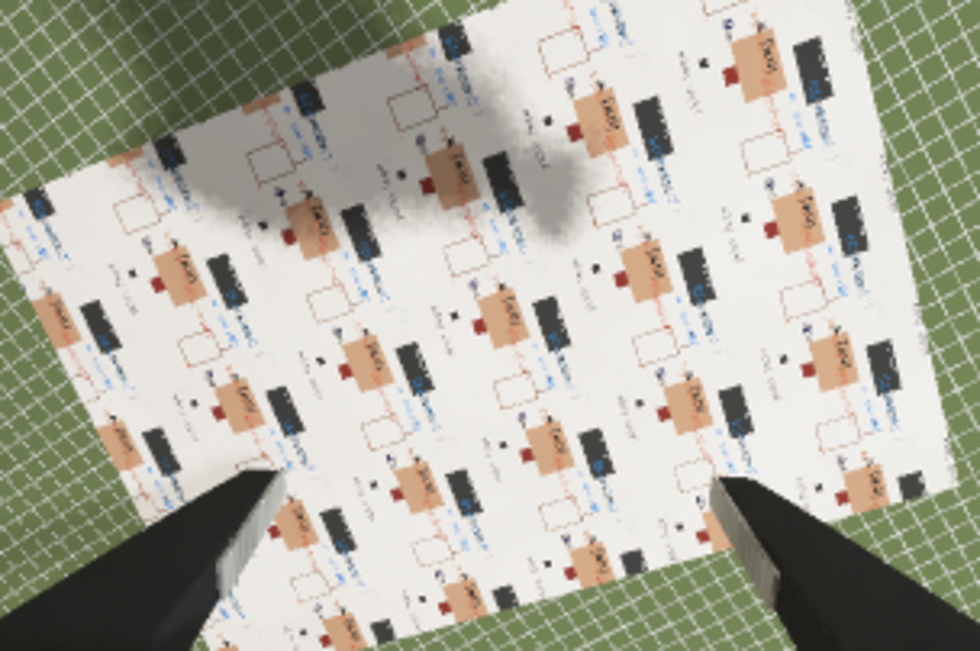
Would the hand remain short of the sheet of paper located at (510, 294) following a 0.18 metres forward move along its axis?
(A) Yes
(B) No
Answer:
B
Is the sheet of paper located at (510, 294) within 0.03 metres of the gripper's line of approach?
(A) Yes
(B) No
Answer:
A
